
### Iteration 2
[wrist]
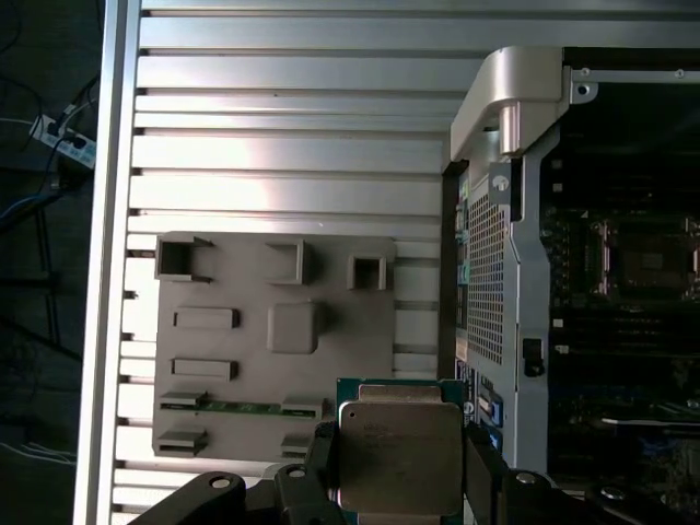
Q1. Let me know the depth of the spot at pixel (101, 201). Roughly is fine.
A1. 417mm

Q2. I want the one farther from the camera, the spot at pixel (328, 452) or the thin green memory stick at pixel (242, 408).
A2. The thin green memory stick at pixel (242, 408)

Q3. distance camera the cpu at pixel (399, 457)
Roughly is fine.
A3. 144mm

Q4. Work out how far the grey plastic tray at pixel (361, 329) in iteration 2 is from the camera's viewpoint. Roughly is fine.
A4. 394mm

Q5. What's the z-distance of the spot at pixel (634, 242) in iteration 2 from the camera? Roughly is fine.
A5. 371mm


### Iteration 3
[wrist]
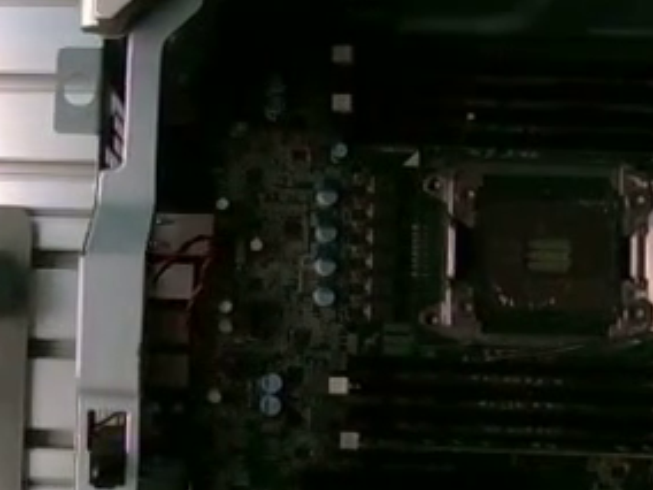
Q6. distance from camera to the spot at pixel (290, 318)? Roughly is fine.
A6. 382mm

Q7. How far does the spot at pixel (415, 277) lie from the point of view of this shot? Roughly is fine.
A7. 386mm


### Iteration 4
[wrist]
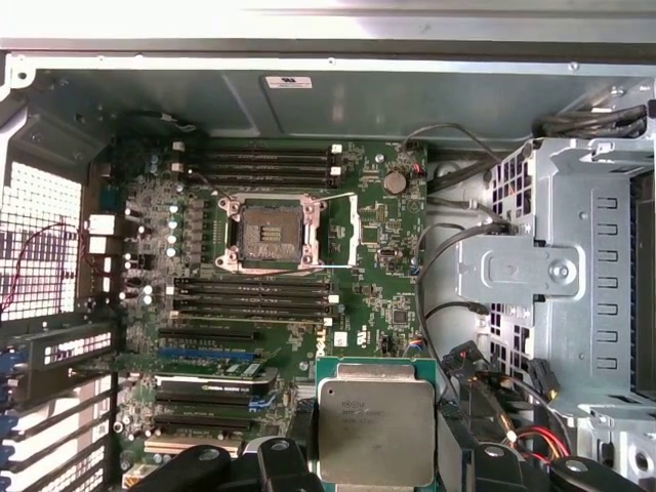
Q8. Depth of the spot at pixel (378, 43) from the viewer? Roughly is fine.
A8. 234mm

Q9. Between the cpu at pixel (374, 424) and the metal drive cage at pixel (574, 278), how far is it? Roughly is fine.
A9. 221mm

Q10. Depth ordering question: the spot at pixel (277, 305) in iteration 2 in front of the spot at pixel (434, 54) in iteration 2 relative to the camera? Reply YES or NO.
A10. YES

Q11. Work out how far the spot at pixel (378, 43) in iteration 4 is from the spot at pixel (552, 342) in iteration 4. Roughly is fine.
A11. 233mm

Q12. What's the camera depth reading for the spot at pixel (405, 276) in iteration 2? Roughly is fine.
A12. 401mm

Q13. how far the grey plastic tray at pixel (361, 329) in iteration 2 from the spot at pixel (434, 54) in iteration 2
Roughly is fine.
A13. 270mm

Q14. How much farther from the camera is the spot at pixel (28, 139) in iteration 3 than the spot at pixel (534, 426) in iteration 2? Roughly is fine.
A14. 175mm

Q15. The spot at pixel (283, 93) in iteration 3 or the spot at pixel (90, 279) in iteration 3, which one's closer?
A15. The spot at pixel (90, 279) in iteration 3

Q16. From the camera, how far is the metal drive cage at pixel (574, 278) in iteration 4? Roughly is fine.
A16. 290mm

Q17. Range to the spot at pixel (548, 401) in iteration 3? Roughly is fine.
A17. 385mm

